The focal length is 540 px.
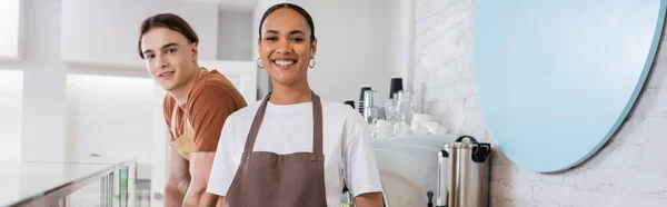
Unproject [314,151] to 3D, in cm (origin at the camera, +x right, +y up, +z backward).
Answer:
(-4, -9, -101)

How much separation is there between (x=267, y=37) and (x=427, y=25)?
1645 millimetres

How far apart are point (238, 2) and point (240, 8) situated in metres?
0.16

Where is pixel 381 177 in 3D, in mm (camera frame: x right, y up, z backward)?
(180, -275, -2023)

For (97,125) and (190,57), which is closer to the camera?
(190,57)

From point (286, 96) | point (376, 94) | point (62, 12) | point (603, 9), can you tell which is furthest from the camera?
point (62, 12)

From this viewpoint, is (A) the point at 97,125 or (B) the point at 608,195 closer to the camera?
(B) the point at 608,195

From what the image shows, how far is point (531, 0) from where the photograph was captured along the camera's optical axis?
1.63 meters

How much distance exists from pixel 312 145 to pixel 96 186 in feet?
1.88

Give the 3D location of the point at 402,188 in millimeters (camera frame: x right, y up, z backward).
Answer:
(259, -317, -2023)

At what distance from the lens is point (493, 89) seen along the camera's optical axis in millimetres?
1826

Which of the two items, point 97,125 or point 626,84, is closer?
point 626,84

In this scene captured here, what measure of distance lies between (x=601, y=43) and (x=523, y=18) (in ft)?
1.28

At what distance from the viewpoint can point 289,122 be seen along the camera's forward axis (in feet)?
3.45

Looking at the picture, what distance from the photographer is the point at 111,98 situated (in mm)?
4344

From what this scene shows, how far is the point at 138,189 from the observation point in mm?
3969

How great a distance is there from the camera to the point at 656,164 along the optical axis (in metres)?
1.18

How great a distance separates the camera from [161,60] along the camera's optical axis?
1.26 meters

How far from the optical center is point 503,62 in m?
1.78

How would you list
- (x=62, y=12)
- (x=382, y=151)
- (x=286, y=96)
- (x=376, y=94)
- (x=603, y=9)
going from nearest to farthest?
1. (x=286, y=96)
2. (x=603, y=9)
3. (x=382, y=151)
4. (x=376, y=94)
5. (x=62, y=12)

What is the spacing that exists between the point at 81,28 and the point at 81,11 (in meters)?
0.11

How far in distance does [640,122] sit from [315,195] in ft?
2.54

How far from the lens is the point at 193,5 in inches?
155
